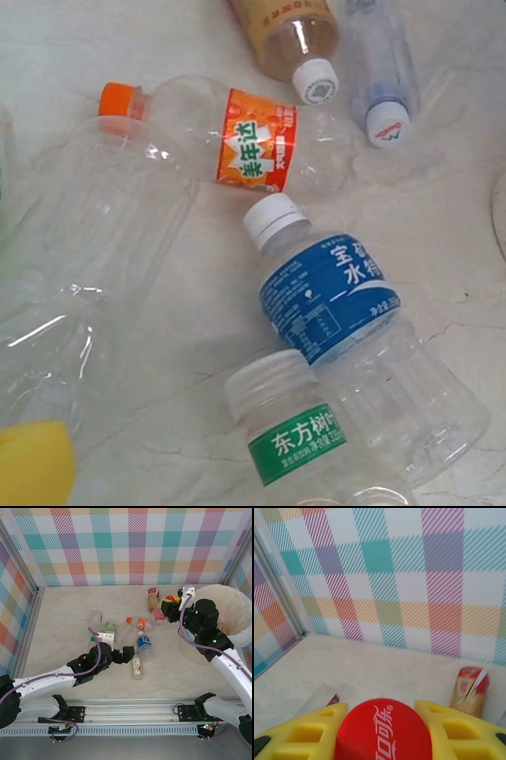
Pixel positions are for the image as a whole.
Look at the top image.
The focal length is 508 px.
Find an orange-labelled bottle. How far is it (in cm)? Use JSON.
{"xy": [254, 139], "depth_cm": 28.5}
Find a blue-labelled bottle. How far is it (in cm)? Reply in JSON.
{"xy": [329, 296], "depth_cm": 23.5}
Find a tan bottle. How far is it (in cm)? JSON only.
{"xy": [284, 4], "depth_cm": 36.2}
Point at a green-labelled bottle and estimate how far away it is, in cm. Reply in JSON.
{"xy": [303, 442], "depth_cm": 20.4}
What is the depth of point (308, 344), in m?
0.236
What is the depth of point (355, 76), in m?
0.393
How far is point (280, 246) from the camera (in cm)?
26.6
